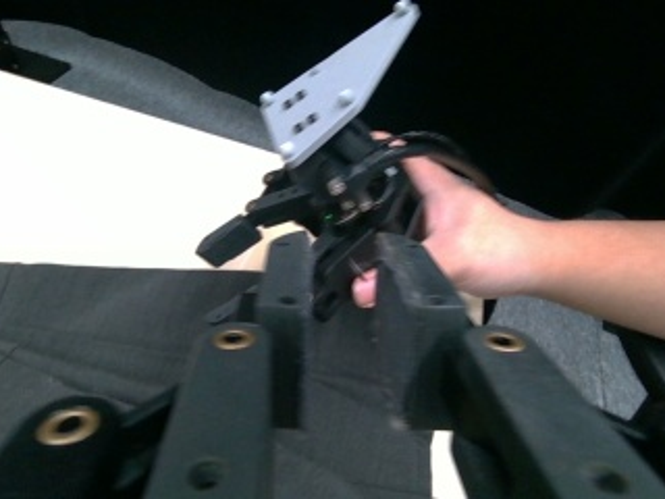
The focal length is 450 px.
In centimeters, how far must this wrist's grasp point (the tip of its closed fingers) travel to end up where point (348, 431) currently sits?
20.0

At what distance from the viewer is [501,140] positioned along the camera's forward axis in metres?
1.175

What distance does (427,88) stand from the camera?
112.2cm

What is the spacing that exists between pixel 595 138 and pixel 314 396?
1107 mm

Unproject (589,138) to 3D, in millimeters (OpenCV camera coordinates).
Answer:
(617, -268, 1121)

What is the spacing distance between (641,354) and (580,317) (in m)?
1.024

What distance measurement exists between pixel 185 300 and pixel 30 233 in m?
0.135

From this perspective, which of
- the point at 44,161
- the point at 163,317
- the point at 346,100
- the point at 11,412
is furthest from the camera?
the point at 44,161

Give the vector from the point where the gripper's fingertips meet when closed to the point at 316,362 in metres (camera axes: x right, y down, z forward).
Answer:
(-0.014, 0.070, 0.194)

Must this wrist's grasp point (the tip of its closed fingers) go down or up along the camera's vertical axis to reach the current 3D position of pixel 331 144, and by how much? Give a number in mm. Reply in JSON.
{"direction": "up", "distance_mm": 56}

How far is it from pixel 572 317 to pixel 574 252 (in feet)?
3.538

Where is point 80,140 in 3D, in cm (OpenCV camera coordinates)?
(-23.2, -10.0, 39.8)

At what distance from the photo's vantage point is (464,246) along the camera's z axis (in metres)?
0.255

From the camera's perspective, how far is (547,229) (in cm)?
27.8

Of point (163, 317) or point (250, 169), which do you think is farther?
point (250, 169)

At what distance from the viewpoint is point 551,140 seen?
1146 millimetres

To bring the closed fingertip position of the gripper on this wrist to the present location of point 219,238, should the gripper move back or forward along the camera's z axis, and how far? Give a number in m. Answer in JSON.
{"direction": "forward", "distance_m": 0.180}

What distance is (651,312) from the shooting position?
0.275m

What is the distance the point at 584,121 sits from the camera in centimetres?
109.6

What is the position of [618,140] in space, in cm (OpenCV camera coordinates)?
(68.0, -26.1, 111.3)

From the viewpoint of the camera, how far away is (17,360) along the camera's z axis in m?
0.269

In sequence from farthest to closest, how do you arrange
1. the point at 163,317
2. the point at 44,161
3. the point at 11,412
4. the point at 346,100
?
the point at 44,161 → the point at 163,317 → the point at 11,412 → the point at 346,100

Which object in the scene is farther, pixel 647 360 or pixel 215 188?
pixel 215 188

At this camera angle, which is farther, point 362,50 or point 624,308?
point 624,308

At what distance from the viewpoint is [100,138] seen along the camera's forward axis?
404 millimetres

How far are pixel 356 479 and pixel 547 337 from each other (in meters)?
1.041

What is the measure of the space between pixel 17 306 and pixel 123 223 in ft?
0.315
